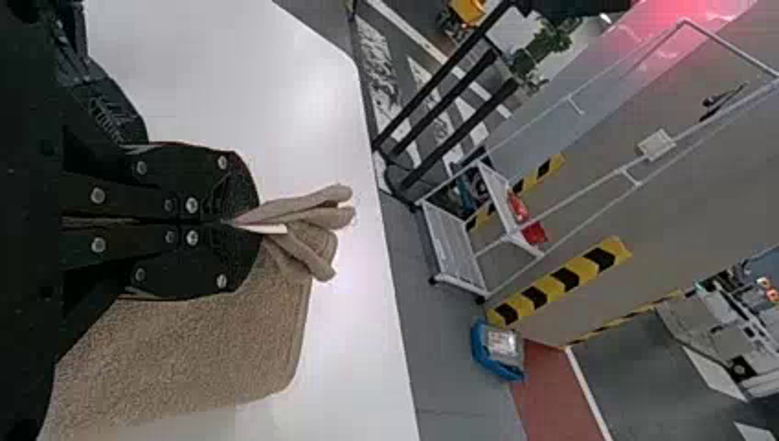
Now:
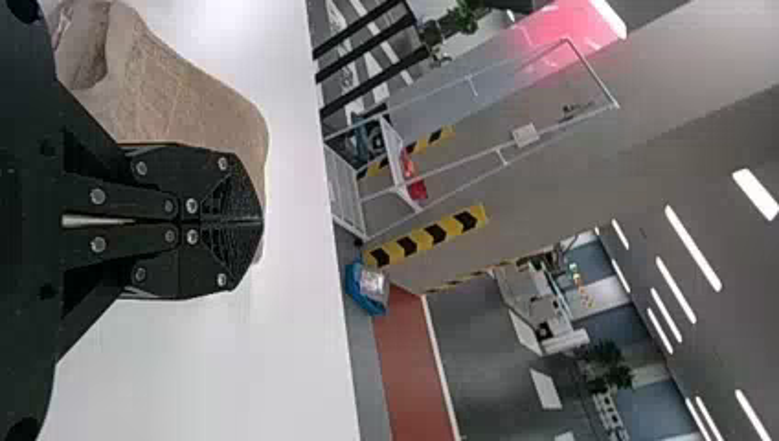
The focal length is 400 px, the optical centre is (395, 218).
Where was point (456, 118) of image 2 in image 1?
[564, 144]
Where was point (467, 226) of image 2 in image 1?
[604, 265]
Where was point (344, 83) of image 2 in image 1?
[439, 135]
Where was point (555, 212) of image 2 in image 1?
[722, 229]
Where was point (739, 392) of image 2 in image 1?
out of view
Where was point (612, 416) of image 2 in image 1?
out of view
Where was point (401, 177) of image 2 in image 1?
[513, 222]
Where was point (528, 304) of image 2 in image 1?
[708, 335]
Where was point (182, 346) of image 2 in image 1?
out of view
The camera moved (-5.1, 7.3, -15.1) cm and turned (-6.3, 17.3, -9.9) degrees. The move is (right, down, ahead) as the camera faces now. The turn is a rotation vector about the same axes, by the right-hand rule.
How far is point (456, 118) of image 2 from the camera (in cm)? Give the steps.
Same point in image 1: (564, 144)
Lens distortion: small
Corrected for the turn = (564, 144) rotated by (6.3, -17.3, 9.9) degrees = (450, 124)
Parallax in x = 450 - 456 = -6 px, too small to triangulate
Depth ≈ 254.0 cm
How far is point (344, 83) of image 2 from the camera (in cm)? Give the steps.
Same point in image 1: (439, 135)
Lens distortion: small
Corrected for the turn = (439, 135) rotated by (6.3, -17.3, 9.9) degrees = (335, 86)
Parallax in x = 335 - 344 = -9 px, too small to triangulate
Depth ≈ 350.2 cm
